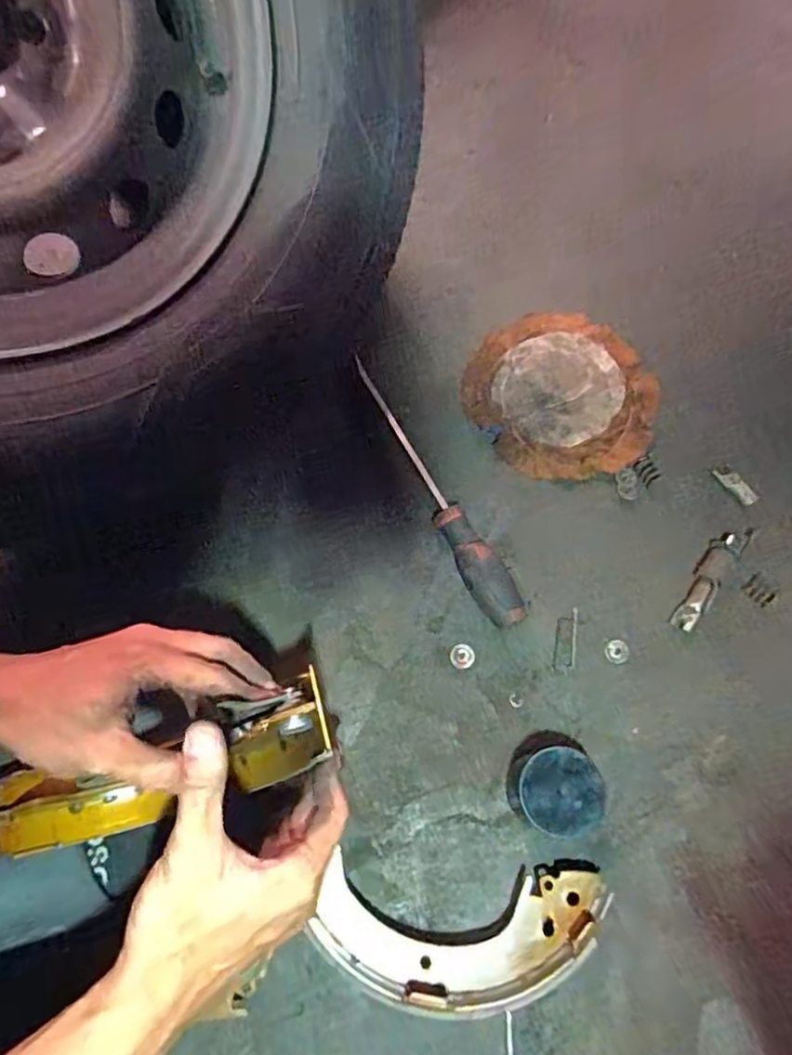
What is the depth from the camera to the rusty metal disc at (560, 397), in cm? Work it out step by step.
Edges: (461, 396), (659, 396)
Physical size parallel to the image plane: about 18.7 cm
Size in the image = 659 - 461 = 198 px
Focal length: about 640 px
Distance from the camera = focal length * physical size / size in the image = 640 * 18.7 / 198 = 60.4 cm
